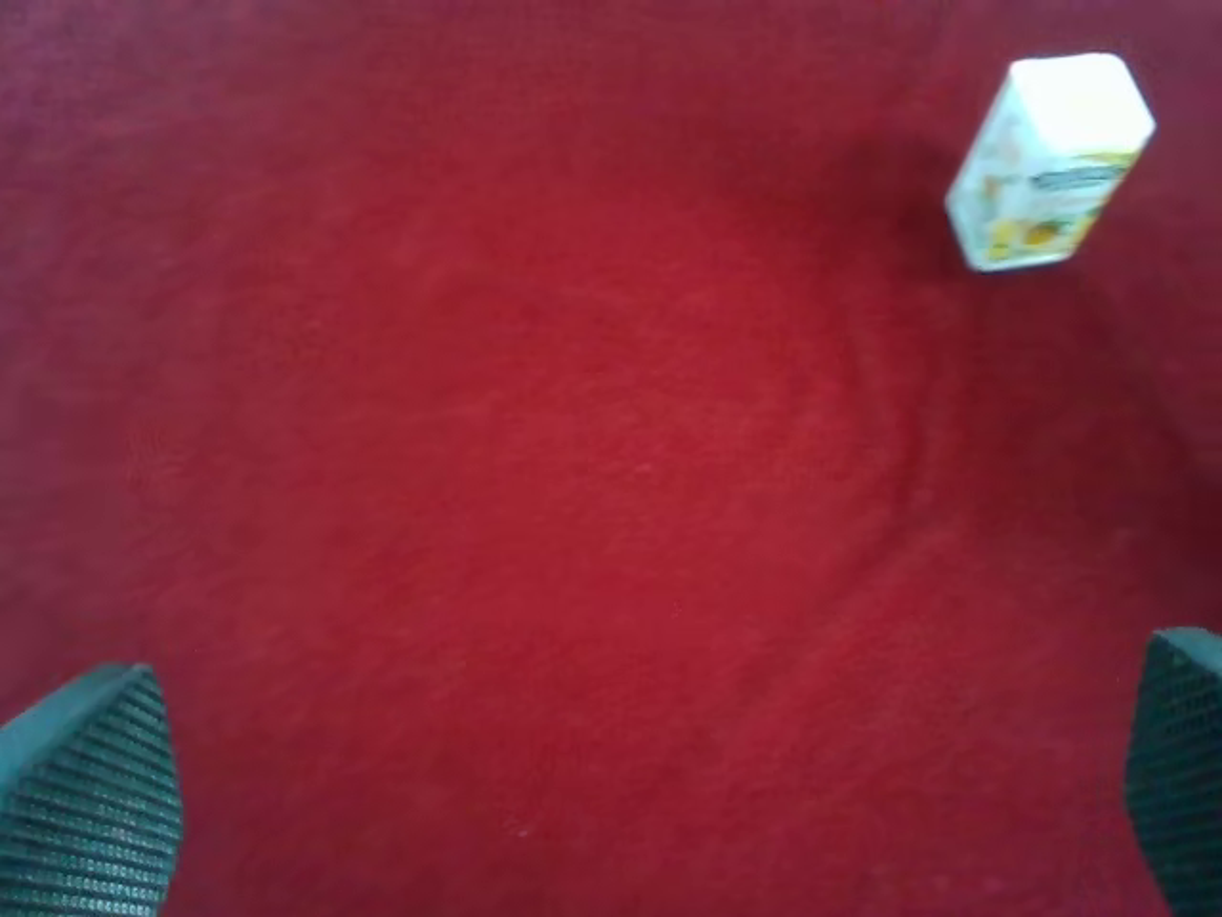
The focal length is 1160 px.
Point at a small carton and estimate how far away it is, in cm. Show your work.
Position in the image: (1062, 134)
Opposite edges: (998, 268), (1103, 54)
Span in pixels = √((1103 - 998)² + (268 - 54)²) = 238 px
Real span ≈ 8.9 cm
Distance from the camera = focal length × real span / span in pixels = 1160 × 8.9 / 238 = 43.4 cm
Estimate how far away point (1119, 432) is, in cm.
45.8
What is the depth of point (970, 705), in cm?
40.4
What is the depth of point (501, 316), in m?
0.463
